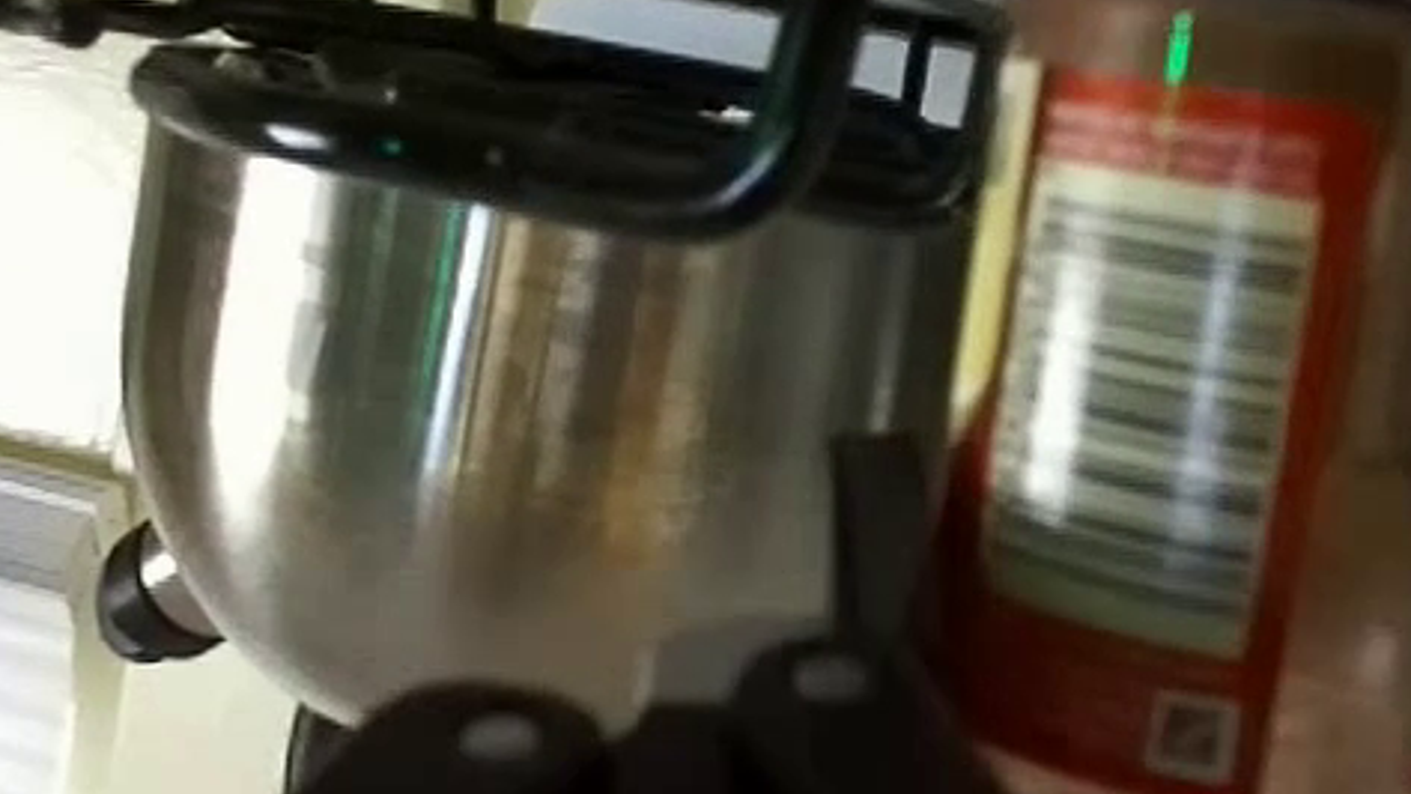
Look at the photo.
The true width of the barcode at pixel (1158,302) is 0.8 inches.
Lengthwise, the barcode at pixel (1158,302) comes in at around 1.2 inches.
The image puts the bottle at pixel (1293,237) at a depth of 5.5 inches.
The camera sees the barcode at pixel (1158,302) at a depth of 5.7 inches.
